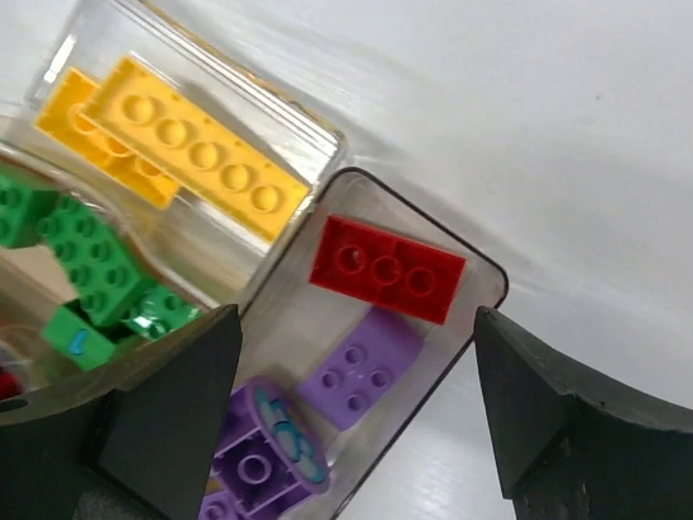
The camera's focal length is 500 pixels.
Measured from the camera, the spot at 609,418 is 2.6 inches away.
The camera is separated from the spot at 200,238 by 9.9 inches.
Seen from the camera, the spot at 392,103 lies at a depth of 9.2 inches.
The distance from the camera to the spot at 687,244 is 8.9 inches.
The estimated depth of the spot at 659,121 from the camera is 8.7 inches.
